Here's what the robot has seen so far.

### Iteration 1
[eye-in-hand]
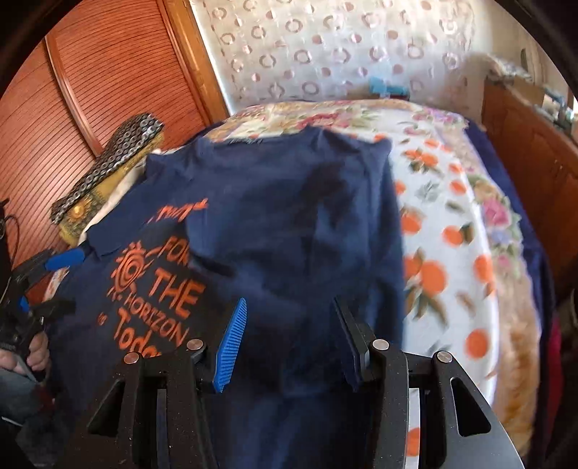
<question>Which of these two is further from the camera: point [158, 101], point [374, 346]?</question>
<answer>point [158, 101]</answer>
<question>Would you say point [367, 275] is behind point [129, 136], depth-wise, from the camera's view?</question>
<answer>no</answer>
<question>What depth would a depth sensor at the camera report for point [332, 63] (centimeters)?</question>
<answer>131.8 cm</answer>
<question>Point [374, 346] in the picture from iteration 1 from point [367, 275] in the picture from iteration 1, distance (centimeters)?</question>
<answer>6.5 cm</answer>

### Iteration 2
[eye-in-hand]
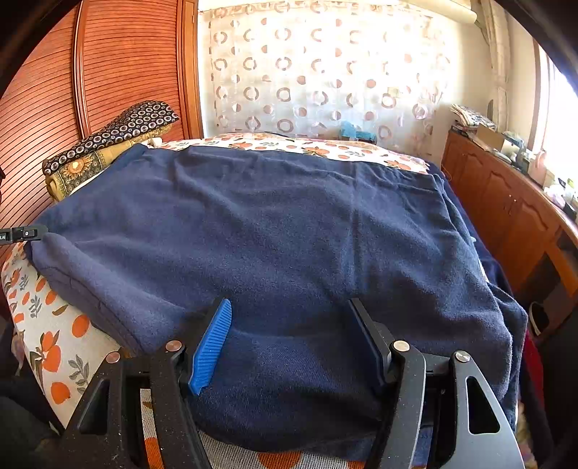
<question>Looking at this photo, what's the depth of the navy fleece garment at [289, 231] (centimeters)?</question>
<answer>14.8 cm</answer>
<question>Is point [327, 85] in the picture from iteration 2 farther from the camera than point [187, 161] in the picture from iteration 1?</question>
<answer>yes</answer>
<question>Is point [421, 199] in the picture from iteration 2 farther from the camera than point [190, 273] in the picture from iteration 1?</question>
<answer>yes</answer>
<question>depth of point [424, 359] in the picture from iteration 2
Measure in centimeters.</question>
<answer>6.2 cm</answer>
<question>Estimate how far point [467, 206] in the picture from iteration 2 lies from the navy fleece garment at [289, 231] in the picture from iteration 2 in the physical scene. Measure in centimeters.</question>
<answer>170.2 cm</answer>
